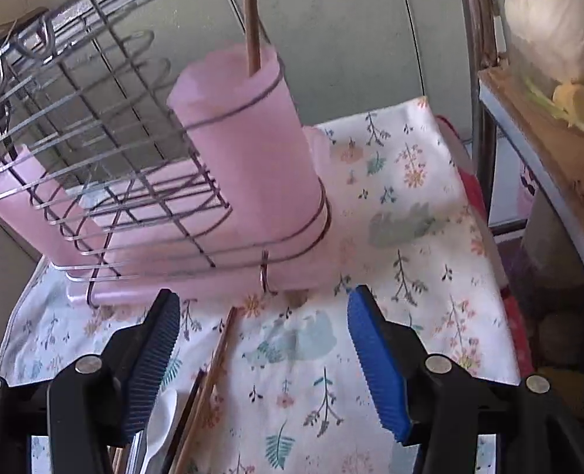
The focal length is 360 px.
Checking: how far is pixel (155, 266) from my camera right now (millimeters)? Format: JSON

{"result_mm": 283}

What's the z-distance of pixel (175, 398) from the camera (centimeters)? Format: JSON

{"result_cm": 24}

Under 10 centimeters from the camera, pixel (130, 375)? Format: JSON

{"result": true}

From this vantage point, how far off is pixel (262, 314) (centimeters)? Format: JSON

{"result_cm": 27}

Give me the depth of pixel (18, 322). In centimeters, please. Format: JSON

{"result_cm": 33}

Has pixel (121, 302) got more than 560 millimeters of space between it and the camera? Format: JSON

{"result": false}

